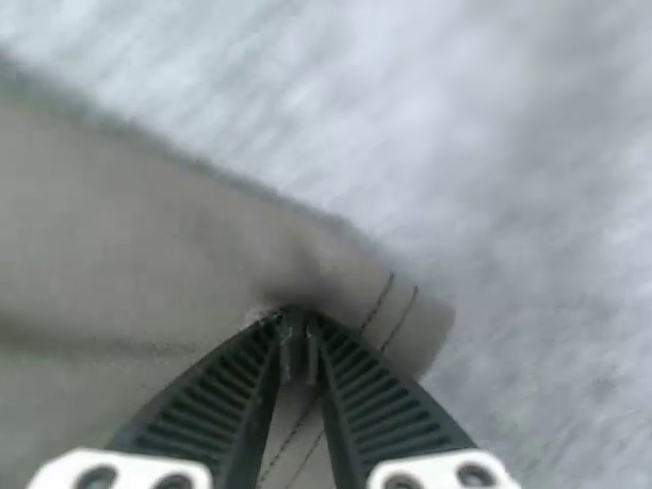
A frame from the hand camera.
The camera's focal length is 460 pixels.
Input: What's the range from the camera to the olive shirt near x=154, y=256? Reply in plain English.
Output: The distance from the camera to the olive shirt near x=154, y=256 is 113 millimetres.
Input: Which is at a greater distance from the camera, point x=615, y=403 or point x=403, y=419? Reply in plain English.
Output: Looking at point x=615, y=403 and point x=403, y=419, the one further back is point x=615, y=403.
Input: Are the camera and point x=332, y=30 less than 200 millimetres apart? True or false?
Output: true
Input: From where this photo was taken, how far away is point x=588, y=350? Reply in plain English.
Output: The photo places point x=588, y=350 at a depth of 140 millimetres.
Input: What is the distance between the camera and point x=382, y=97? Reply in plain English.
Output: From the viewpoint of this photo, point x=382, y=97 is 114 millimetres away.
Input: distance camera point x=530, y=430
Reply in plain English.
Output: In this image, the depth of point x=530, y=430 is roughly 143 millimetres.
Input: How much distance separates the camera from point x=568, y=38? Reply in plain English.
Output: The estimated depth of point x=568, y=38 from the camera is 119 millimetres.
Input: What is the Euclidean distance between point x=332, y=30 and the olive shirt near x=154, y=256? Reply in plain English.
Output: The direct distance between point x=332, y=30 and the olive shirt near x=154, y=256 works out to 69 millimetres.
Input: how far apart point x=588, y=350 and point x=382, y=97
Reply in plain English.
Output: The direct distance between point x=588, y=350 and point x=382, y=97 works out to 98 millimetres.
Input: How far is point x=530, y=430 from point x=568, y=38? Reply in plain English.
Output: In the real scene, point x=530, y=430 and point x=568, y=38 are separated by 113 millimetres, point to point.
